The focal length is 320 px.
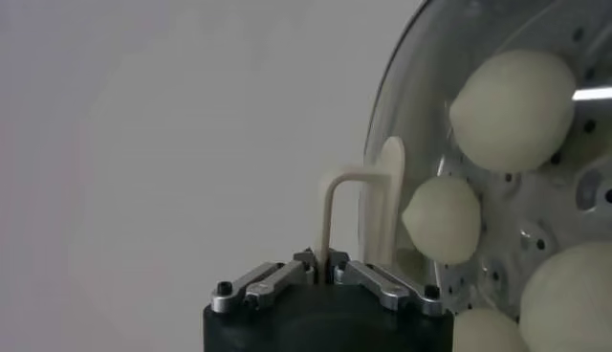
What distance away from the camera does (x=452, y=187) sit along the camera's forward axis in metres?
0.26

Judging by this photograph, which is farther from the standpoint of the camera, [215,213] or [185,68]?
[215,213]

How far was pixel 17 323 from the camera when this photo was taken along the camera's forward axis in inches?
21.61

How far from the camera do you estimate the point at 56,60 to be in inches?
18.75

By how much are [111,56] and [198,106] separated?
0.15m

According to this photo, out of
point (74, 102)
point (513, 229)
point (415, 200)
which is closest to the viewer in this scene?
point (513, 229)

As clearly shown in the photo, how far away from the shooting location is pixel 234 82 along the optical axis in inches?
19.76

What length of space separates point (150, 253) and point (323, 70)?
1.406 ft

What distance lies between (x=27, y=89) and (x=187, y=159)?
0.26m

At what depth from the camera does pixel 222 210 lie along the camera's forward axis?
0.54 meters

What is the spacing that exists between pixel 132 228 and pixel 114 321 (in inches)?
7.24

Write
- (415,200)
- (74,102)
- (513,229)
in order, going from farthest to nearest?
(74,102) > (415,200) > (513,229)

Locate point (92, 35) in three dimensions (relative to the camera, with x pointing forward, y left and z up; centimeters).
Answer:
(47.4, 32.8, 21.4)

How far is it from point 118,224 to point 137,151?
13.1 centimetres

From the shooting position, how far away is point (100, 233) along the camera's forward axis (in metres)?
0.53

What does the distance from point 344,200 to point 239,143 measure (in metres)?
0.20

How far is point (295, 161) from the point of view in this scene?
53.3 cm

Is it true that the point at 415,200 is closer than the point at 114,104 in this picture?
Yes

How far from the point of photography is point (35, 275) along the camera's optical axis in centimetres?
53.7

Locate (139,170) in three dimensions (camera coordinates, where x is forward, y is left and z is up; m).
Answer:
(0.517, 0.278, 0.010)

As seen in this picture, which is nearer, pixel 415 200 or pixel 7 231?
pixel 415 200

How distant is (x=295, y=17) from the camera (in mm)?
490

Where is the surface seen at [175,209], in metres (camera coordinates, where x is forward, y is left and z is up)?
(0.534, 0.225, -0.054)
